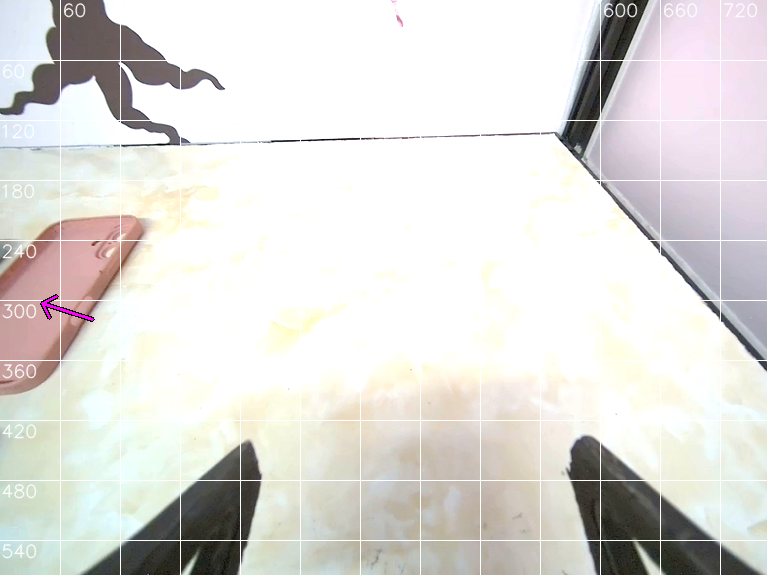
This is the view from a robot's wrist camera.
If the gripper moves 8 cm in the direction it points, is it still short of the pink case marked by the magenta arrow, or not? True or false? True
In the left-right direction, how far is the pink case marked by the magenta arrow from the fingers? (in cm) Left 26.9 cm
